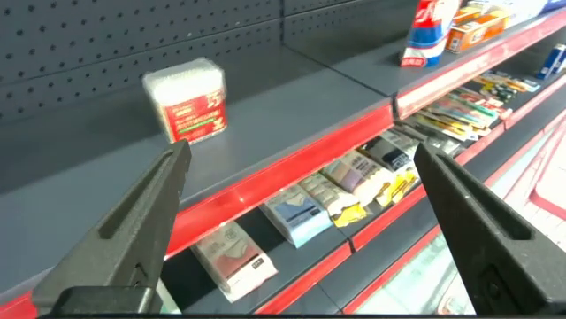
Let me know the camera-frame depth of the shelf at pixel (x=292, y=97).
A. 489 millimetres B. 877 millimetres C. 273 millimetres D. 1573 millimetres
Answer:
A. 489 millimetres
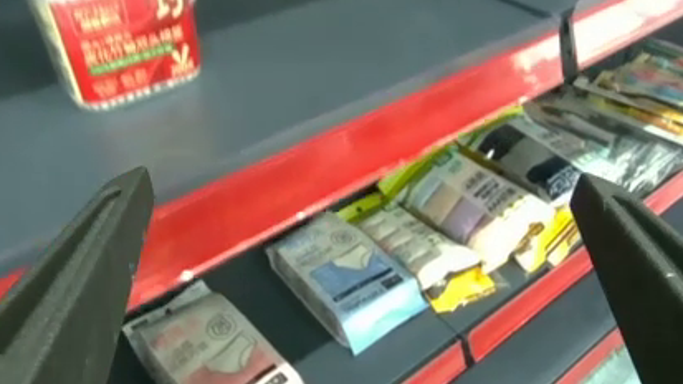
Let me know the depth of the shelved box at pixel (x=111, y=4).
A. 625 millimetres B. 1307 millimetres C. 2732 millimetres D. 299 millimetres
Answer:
D. 299 millimetres
